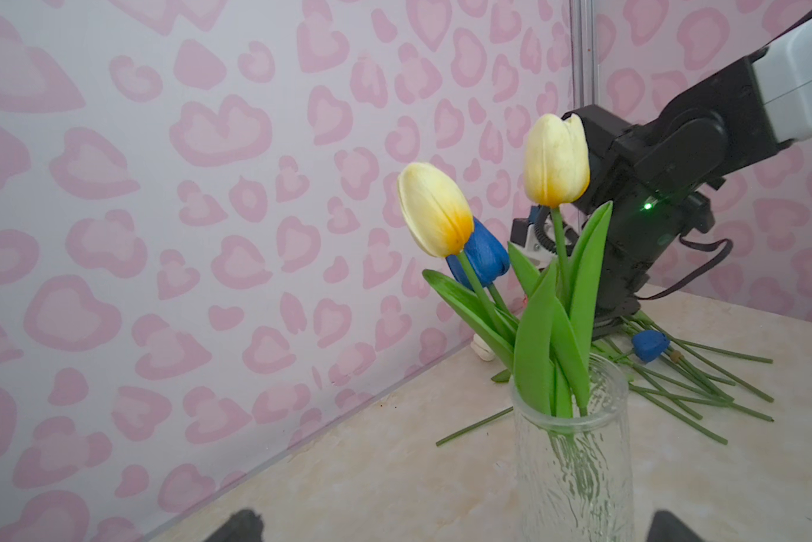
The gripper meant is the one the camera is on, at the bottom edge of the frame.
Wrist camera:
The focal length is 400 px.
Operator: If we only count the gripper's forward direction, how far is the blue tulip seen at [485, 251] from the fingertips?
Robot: 14.7 cm
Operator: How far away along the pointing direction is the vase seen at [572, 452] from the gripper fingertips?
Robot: 10.1 cm
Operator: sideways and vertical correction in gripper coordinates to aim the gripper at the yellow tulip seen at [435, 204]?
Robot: 0.4 cm to the left, 4.4 cm up
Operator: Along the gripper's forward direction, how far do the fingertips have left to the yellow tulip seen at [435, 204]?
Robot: 12.5 cm
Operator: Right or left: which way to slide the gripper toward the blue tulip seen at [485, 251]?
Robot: Right
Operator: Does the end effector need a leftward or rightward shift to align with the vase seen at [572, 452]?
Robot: Right
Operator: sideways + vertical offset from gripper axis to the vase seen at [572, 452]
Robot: 7.1 cm to the right, 7.9 cm down
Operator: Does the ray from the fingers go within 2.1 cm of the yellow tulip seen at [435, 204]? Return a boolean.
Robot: False
